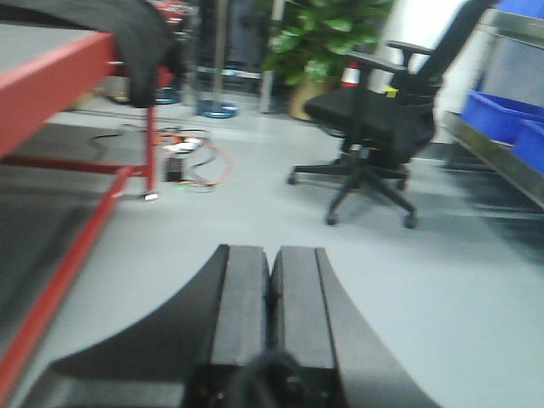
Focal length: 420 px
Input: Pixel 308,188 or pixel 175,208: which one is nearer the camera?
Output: Pixel 175,208 is nearer the lens.
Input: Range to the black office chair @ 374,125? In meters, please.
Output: Looks like 1.74 meters.
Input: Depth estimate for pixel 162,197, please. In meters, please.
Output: I'd say 1.89 meters.
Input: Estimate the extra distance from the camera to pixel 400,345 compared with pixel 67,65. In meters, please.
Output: Estimated 0.49 meters.
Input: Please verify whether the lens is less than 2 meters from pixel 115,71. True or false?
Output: true
